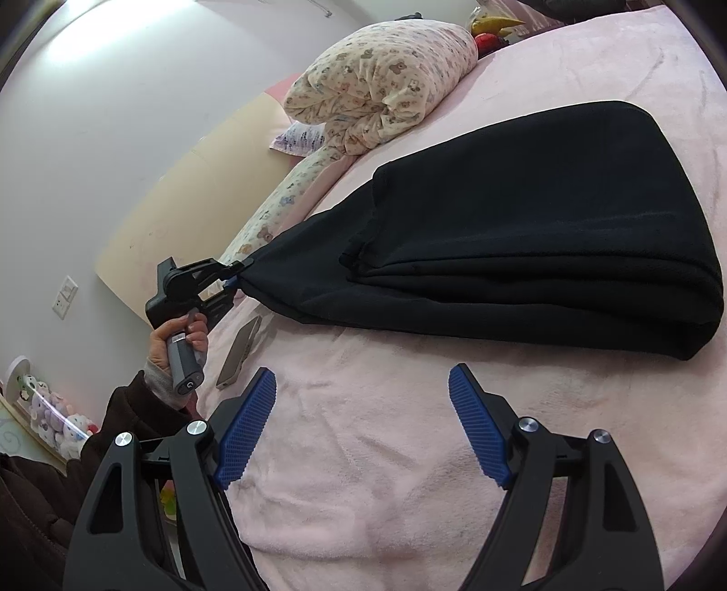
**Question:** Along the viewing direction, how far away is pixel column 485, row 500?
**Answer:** 8.1 cm

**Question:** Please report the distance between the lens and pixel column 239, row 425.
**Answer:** 7.9 cm

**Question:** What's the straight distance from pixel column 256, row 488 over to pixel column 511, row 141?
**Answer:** 33.7 cm

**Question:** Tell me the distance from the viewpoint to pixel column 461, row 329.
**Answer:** 14.7 cm

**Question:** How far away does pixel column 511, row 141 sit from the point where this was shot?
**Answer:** 16.3 cm

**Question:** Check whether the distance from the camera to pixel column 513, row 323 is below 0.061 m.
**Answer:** No

